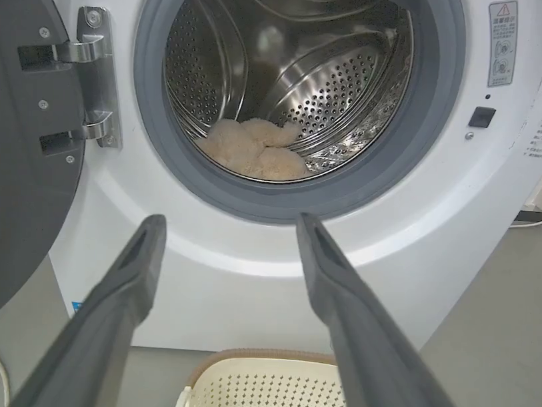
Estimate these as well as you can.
Camera distance of the surface at (x=287, y=301)?
1. 49.9 centimetres
2. 73.5 centimetres
1
Which of the surface at (x=276, y=363) and the surface at (x=117, y=154) is the camera farther from?
1. the surface at (x=117, y=154)
2. the surface at (x=276, y=363)
2
Identify the one closer to the camera: the surface at (x=313, y=52) or the surface at (x=527, y=94).
1. the surface at (x=313, y=52)
2. the surface at (x=527, y=94)
2
What's the 3D distance the surface at (x=527, y=94) to the surface at (x=287, y=301)?
1. 68.9 centimetres
2. 38.7 centimetres
3. 21.8 centimetres
2
Compute the depth of the surface at (x=385, y=169) in camera coordinates.
1. 88.8 centimetres
2. 60.3 centimetres
3. 41.0 centimetres
3
From this vantage point, how far off is the surface at (x=455, y=251)?
1. 46.0 centimetres
2. 84.1 centimetres
3. 25.2 centimetres
1
Next, the distance between the surface at (x=276, y=363) and the surface at (x=385, y=169).
1. 7.9 centimetres
2. 15.5 centimetres
3. 30.2 centimetres
4. 58.8 centimetres
3
Estimate the true distance between the surface at (x=455, y=251) and the surface at (x=117, y=154).
1. 91.6 centimetres
2. 184.2 centimetres
3. 370.3 centimetres
4. 45.6 centimetres
4
